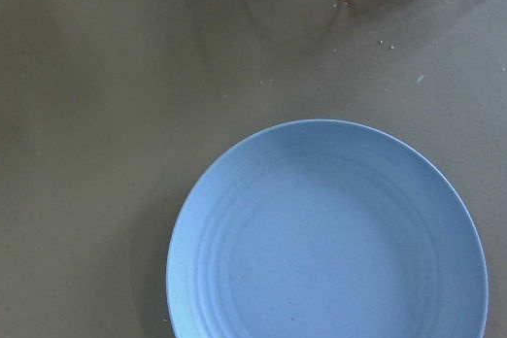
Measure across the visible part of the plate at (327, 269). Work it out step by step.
True span: about 22.8 cm
Edges: (168, 259), (484, 259)
Span in the image = 484 - 168 = 316 px
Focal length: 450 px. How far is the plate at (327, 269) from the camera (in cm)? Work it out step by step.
Depth = focal length * true span / span in the image = 450 * 22.8 / 316 = 32.5 cm
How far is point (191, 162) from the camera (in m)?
0.356
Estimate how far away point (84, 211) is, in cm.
34.4
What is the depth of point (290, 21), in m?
0.384
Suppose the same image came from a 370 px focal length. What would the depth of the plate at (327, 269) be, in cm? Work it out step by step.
Depth = focal length * true span / span in the image = 370 * 22.8 / 316 = 26.7 cm
